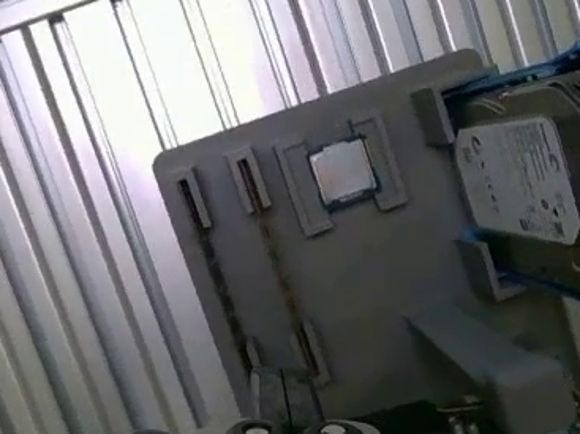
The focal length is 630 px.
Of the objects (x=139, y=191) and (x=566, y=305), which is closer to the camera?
(x=139, y=191)

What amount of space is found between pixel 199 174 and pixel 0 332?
0.160 meters

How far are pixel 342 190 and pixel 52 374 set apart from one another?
21.3 cm

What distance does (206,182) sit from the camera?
0.367 meters

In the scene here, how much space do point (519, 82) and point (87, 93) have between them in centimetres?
23.5

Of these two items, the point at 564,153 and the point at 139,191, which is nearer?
the point at 564,153

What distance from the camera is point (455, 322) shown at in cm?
35.2

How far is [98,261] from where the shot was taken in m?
0.374

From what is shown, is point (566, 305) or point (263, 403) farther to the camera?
point (566, 305)

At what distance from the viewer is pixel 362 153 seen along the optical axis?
1.197 feet

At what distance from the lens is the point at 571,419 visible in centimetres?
25.8

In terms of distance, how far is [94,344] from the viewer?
379 mm

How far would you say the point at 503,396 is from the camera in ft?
0.844

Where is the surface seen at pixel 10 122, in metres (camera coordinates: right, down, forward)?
(-0.168, -0.057, 0.361)

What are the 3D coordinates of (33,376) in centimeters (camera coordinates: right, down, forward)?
(-16.1, 10.0, 37.7)

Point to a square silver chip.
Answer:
(340,171)

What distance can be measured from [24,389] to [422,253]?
26.2 cm

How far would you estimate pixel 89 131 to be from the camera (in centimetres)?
36.7

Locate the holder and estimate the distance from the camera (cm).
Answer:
(361,294), 38.4 cm
